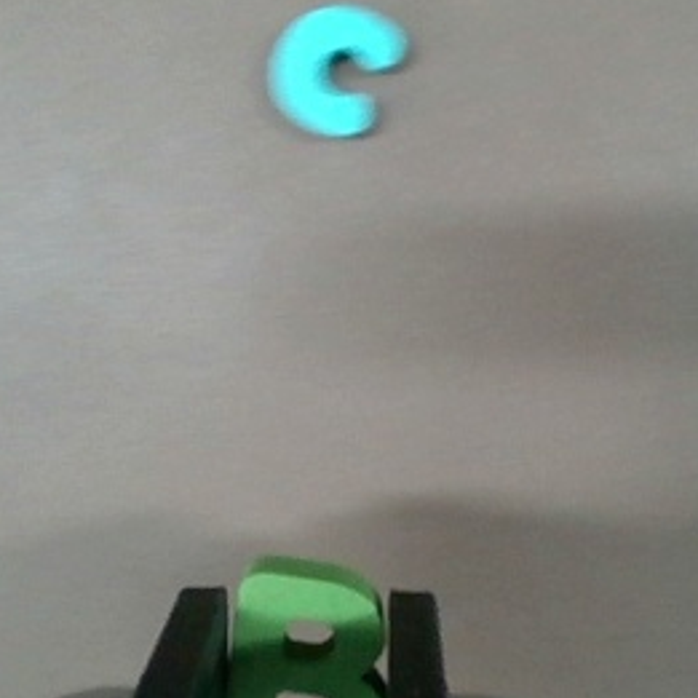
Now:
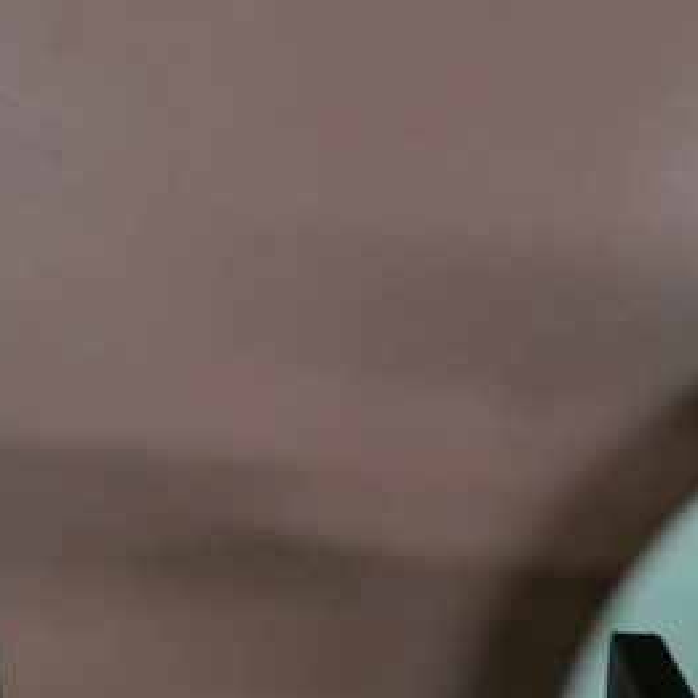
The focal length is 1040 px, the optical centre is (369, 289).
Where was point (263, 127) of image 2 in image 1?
out of view
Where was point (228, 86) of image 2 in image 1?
out of view
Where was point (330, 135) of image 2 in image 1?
out of view
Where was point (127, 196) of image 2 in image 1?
out of view
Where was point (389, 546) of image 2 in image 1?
out of view
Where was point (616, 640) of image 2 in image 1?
on the gripper
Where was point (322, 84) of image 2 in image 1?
out of view
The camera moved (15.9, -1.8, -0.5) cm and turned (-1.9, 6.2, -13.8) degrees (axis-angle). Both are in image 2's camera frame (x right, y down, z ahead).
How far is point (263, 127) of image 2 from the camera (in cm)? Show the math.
Match in image 1: out of view, so can't triangulate
Estimated depth ≈ 22.1 cm
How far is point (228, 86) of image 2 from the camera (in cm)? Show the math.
Match in image 1: out of view, so can't triangulate
Estimated depth ≈ 22.0 cm
